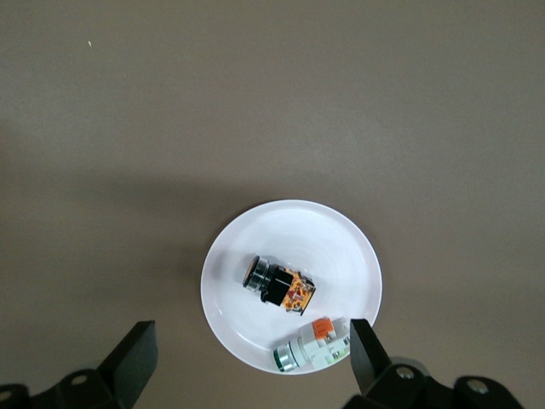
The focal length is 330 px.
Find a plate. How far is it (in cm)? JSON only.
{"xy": [303, 236], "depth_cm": 34.1}
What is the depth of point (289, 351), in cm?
33.7
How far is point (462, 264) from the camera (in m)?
0.348
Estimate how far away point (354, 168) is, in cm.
33.7
